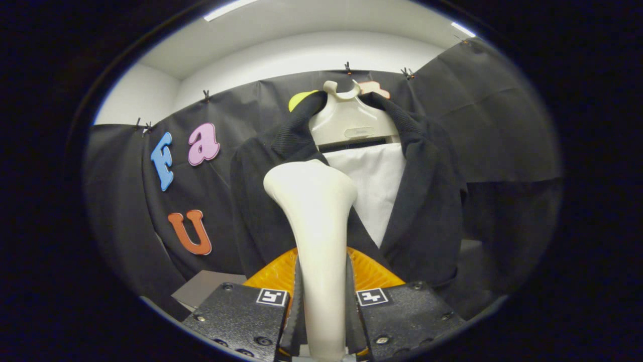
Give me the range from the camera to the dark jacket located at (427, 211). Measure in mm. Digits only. 192
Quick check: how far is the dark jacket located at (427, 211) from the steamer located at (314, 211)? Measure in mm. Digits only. 168
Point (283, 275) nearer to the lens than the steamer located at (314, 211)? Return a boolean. True
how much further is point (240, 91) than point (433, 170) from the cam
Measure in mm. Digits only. 396
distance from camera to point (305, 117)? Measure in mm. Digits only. 205
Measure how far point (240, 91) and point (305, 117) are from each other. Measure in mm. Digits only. 691
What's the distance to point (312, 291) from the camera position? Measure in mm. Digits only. 89
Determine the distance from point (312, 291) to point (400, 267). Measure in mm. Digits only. 153
